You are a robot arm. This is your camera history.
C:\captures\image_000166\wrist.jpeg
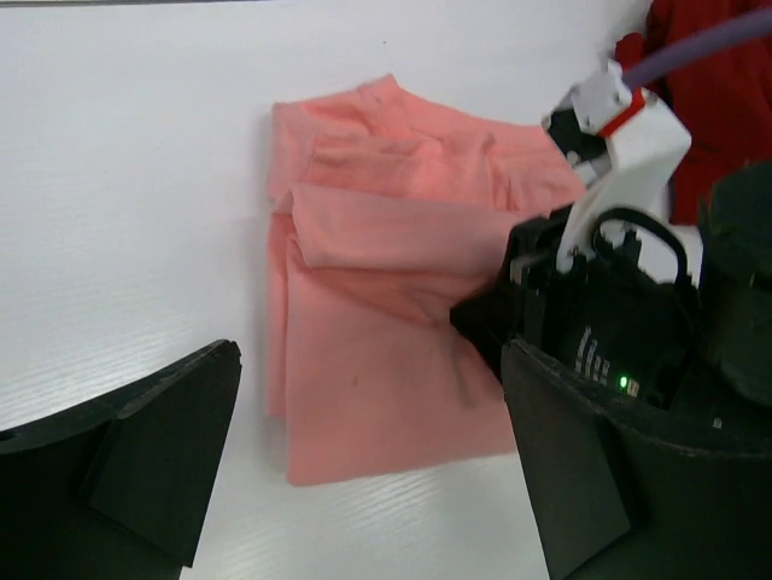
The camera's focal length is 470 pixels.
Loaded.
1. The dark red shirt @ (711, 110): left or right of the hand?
right
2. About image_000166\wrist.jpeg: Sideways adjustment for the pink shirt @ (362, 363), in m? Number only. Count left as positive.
0.011
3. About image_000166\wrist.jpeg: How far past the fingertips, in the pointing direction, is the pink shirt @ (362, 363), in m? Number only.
0.075
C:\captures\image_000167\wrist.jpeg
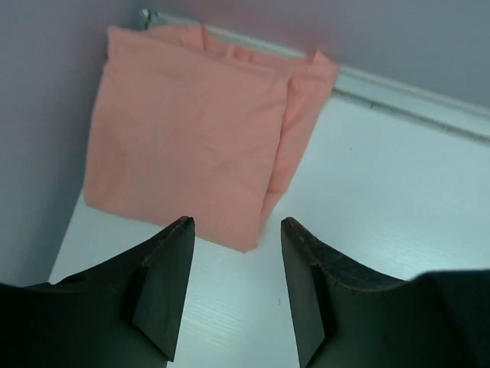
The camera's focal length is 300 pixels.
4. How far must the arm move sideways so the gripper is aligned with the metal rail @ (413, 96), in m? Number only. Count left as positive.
-0.201
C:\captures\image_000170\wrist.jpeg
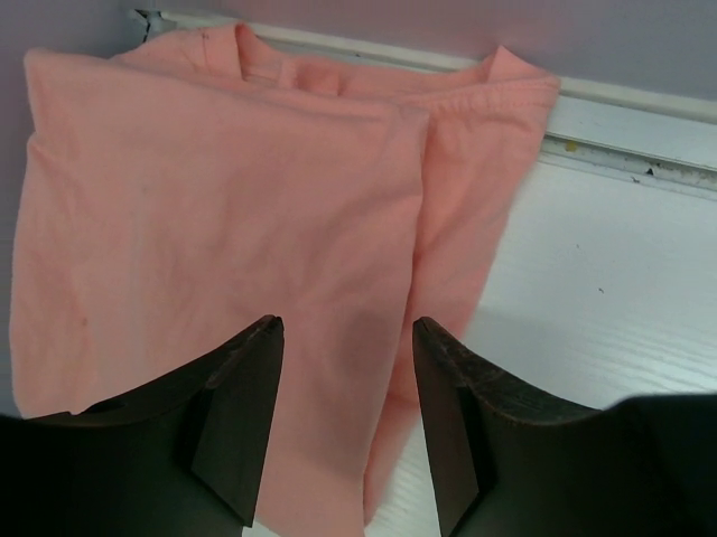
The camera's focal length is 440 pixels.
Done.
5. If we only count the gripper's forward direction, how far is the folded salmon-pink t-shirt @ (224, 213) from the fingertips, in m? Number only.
0.073
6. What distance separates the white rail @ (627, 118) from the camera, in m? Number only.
0.202
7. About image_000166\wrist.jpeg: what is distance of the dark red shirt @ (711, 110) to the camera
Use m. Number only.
0.390
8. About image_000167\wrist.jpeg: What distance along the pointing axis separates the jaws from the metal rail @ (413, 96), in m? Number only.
0.219
